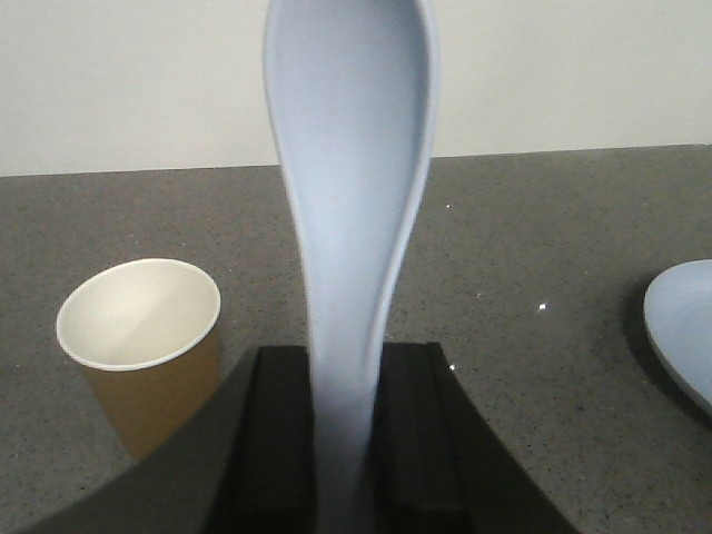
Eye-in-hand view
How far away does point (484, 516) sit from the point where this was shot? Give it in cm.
6.7
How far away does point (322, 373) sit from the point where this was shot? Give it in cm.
10.2
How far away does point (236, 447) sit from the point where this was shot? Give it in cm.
7.9
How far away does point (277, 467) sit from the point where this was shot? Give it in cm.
7.9
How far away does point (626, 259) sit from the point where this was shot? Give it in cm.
57.1
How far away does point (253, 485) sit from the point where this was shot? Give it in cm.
7.5
